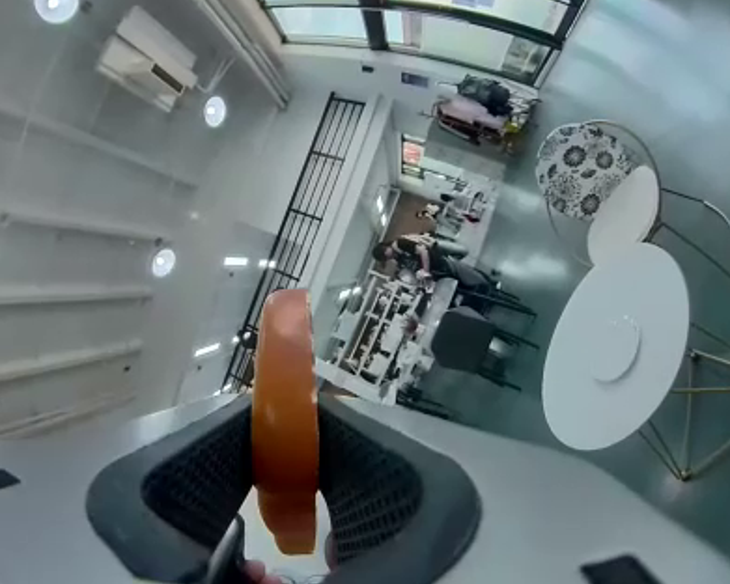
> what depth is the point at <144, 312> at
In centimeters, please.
510.9
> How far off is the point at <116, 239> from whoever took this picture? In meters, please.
3.768
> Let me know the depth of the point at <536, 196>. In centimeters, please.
305.5
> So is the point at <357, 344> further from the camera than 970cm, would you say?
no
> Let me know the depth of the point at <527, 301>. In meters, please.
2.552
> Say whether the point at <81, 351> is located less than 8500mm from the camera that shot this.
yes
